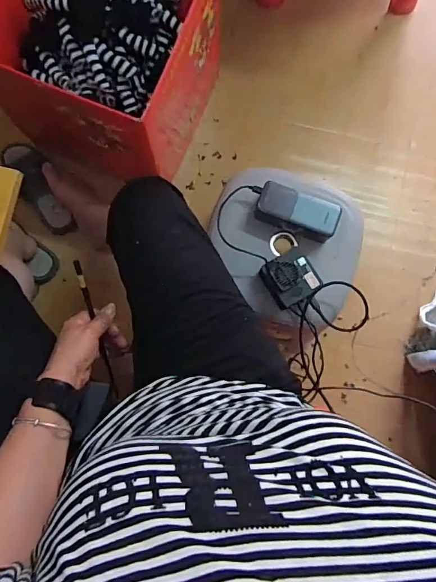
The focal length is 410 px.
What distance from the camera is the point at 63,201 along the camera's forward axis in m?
1.028

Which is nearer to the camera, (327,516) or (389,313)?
(327,516)

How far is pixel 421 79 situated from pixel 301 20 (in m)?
0.372

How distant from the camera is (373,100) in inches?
41.35

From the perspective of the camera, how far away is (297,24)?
1.159 meters

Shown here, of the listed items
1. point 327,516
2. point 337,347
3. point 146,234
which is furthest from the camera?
point 337,347

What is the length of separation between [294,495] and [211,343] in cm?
28.9

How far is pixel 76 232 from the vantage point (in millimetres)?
1062

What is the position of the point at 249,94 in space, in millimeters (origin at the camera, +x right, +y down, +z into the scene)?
(85, -528, 1110)

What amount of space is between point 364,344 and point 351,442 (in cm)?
75.9

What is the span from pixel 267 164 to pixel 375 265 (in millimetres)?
380

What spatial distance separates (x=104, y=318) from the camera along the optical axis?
22.79 inches

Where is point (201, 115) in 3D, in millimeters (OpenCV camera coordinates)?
(-42, -445, 1046)

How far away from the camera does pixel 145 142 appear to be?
0.744m

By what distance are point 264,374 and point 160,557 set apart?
329 millimetres

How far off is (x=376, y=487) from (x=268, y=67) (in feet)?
3.722

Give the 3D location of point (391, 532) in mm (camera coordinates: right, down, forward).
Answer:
(106, 148, 253)

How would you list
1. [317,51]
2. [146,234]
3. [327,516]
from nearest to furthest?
1. [327,516]
2. [146,234]
3. [317,51]

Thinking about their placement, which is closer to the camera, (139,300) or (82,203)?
(139,300)

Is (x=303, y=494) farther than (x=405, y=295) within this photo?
No

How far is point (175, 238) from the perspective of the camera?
0.532 metres

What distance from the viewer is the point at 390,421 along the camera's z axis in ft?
3.288

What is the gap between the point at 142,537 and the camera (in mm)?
250
